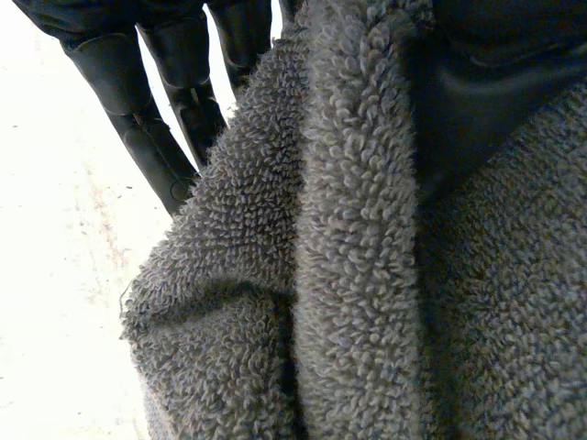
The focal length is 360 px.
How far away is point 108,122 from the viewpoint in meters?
0.64

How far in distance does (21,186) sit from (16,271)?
5.18 inches

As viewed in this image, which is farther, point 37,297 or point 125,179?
point 125,179

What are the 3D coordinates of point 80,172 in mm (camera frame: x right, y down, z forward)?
(-360, -85, 601)

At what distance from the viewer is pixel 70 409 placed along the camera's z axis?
0.55m

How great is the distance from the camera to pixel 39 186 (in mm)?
567

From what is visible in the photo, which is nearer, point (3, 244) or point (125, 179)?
point (3, 244)

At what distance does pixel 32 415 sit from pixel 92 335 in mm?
127

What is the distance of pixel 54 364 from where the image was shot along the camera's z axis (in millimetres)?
546

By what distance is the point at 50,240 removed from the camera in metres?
0.57

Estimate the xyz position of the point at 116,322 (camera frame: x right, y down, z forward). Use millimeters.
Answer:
(-298, 167, 600)

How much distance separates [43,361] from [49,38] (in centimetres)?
52.6

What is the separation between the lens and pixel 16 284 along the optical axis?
535 millimetres

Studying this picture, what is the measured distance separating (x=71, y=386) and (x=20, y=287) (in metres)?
0.17

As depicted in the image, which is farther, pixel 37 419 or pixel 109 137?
pixel 109 137

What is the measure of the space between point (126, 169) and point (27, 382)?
36.4 centimetres

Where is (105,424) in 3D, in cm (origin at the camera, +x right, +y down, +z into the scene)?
(-30.2, 32.4, 57.2)

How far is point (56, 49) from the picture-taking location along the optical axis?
0.61 m

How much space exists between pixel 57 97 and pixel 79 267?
0.29m

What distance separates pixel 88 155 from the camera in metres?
0.61

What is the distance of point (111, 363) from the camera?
587 mm
